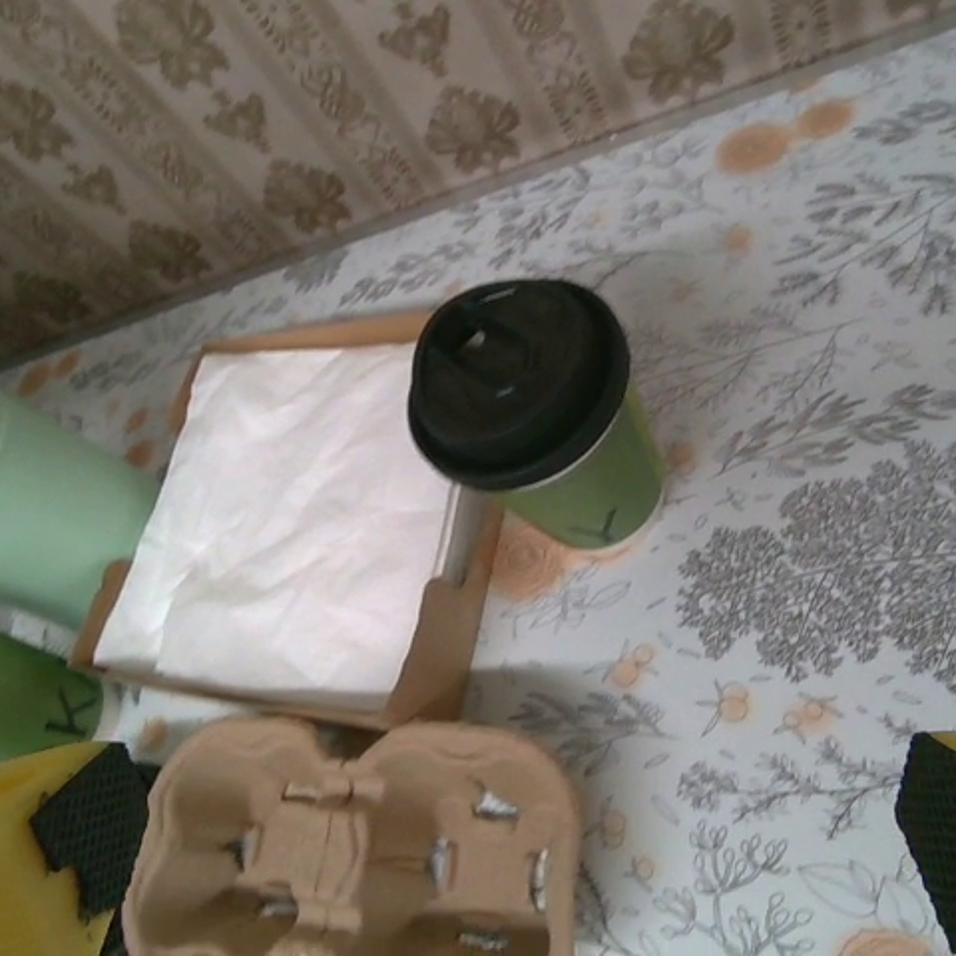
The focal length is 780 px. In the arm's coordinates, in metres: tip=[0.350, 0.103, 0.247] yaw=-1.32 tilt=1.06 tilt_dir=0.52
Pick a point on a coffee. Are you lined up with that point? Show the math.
Coffee: pixel (538, 409)
Where the gripper would land, going straight down: (802, 890)
Gap right in the picture ≈ -0.040 m
Gap up in the picture ≈ 0.140 m
Picture right, in the arm's axes = (cos(yaw), sin(yaw)) = (cos(-1.32), sin(-1.32)) = (0.248, -0.969)
Picture up, in the arm's axes = (-sin(yaw), cos(yaw)) = (0.969, 0.248)
Move = gap right × picture right + gap up × picture up = -0.040 × (0.248, -0.969) + 0.140 × (0.969, 0.248) = (0.126, 0.073) m
Goal = tip + move = (0.350, 0.103) + (0.126, 0.073) = (0.476, 0.176) m
Distance to move = √(0.126² + 0.073²) = 0.146 m
Lined up (within 0.02 m)? 0.146 ≥ 0.02, so no
